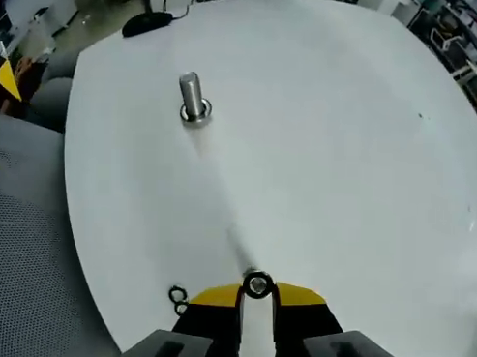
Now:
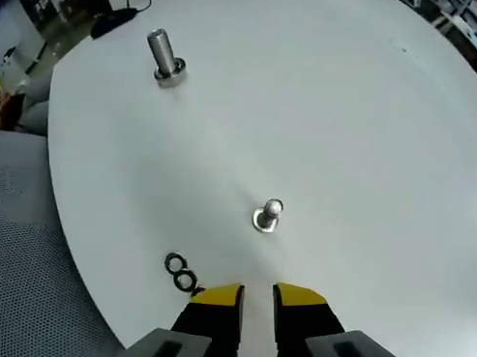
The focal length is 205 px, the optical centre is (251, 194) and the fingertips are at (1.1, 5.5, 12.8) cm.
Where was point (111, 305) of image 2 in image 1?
[114, 313]
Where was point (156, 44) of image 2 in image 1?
[187, 90]
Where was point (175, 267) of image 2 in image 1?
[177, 298]
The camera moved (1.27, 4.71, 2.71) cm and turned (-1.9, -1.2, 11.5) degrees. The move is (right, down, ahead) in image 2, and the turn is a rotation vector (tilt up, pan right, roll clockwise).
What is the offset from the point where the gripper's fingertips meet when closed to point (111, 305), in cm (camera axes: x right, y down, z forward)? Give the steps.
In image 1: (114, 313)
Lens distortion: too large to triangulate
Estimated depth ≈ 13.4 cm
Right of the camera ≈ -12.8 cm
Down from the camera ≈ 10.2 cm
From the fingertips = (right, down, depth) - fingertips = (-12.8, 10.2, 13.4) - (1.1, 5.5, 12.8) = (-13.9, 4.7, 0.6) cm
If I closed now, would that point be between the fingertips? no
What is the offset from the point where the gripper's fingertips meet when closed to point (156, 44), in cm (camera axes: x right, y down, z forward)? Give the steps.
In image 1: (187, 90)
Lens distortion: too large to triangulate
Estimated depth ≈ 13.5 cm
Right of the camera ≈ -8.7 cm
Down from the camera ≈ -13.6 cm
From the fingertips = (right, down, depth) - fingertips = (-8.7, -13.6, 13.5) - (1.1, 5.5, 12.8) = (-9.8, -19.1, 0.7) cm
If I closed now, would that point be between the fingertips? no
